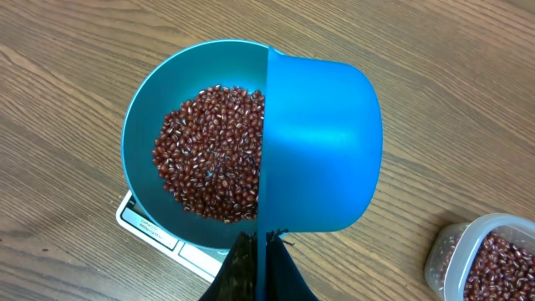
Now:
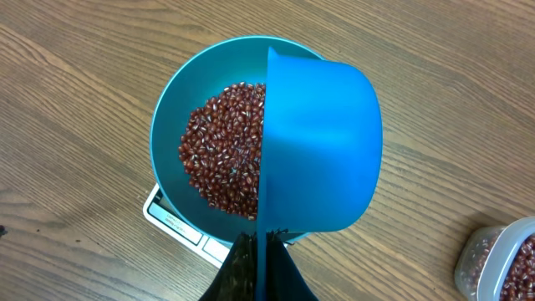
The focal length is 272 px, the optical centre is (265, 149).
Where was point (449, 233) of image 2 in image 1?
[419, 231]
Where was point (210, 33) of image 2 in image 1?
[186, 35]
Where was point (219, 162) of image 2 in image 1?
[194, 166]
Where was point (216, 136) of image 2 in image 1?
[191, 140]
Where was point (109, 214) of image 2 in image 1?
[79, 221]
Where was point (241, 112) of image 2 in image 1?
[216, 115]
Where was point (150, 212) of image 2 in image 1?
[123, 218]
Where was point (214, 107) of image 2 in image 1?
[189, 110]
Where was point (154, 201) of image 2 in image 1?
[127, 207]
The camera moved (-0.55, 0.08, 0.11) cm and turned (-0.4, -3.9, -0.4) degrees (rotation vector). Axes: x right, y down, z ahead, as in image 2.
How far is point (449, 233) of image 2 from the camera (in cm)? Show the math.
In image 1: (419, 231)
Lens distortion: small
Without the rotation = (419, 231) rotated by (0.4, 3.9, 0.4) degrees = (443, 234)
Parallax in x = 443 − 449 = -6 px, too small to triangulate
Estimated depth ≈ 29.6 cm
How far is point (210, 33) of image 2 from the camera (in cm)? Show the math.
In image 1: (186, 35)
Lens distortion: small
Without the rotation = (186, 35) rotated by (0.4, 3.9, 0.4) degrees = (206, 34)
Parallax in x = 206 − 210 = -4 px, too small to triangulate
Estimated depth ≈ 33.2 cm
